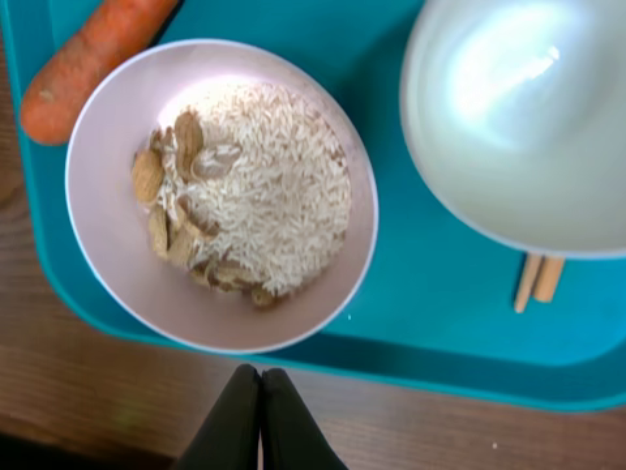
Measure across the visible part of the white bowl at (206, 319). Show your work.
Physical size ≈ 11.7 cm
Edges: (105, 79), (337, 312)
Size in pixels = √((337 - 105)² + (312 - 79)²) = 329 px
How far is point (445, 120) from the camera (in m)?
0.161
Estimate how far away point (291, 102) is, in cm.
17.1
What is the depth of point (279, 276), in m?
0.181
